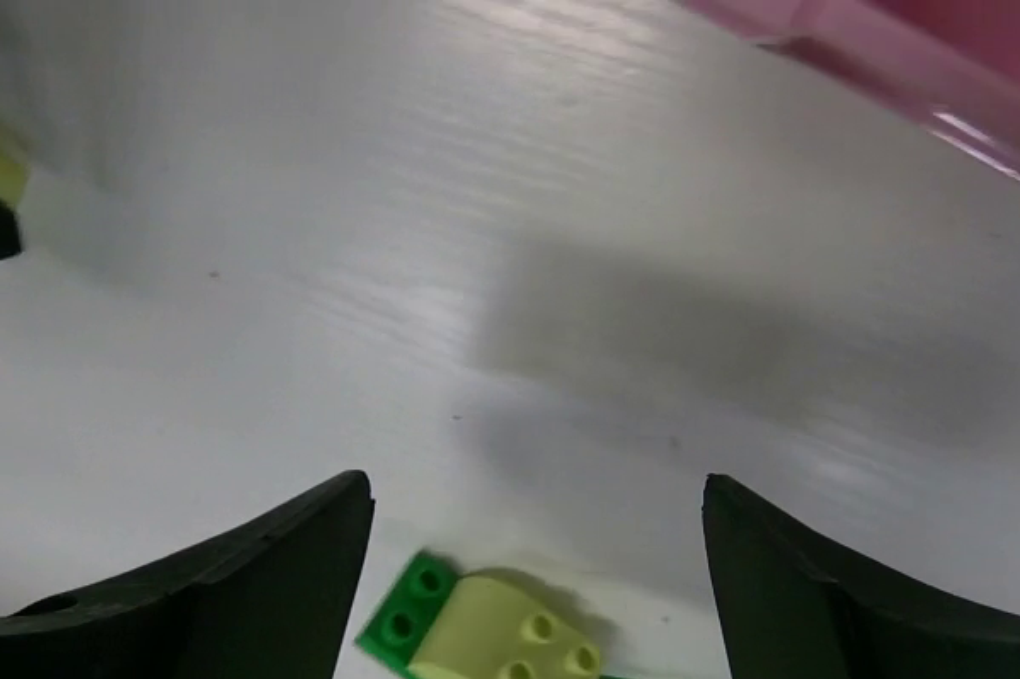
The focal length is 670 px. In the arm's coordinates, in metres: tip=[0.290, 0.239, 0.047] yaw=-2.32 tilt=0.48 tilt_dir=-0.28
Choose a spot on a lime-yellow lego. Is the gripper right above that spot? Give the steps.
Lime-yellow lego: at (498, 654)
Where the gripper would land: (567, 423)
Gap right in the picture ~ -0.014 m
Gap up in the picture ~ -0.061 m
Picture right, in the arm's axes = (cos(yaw), sin(yaw)) = (cos(-2.32), sin(-2.32)) = (-0.681, -0.732)
Picture up, in the arm's axes = (-sin(yaw), cos(yaw)) = (0.732, -0.681)
Move = gap right * picture right + gap up * picture up = -0.014 * (-0.681, -0.732) + (-0.061) * (0.732, -0.681) = (-0.035, 0.052) m
New position = tip + move = (0.290, 0.239) + (-0.035, 0.052) = (0.255, 0.291) m
Length of the move = sqrt((-0.035)**2 + 0.052**2) = 0.063 m
Lined up (within 0.02 m)? 0.063 >= 0.02, so no
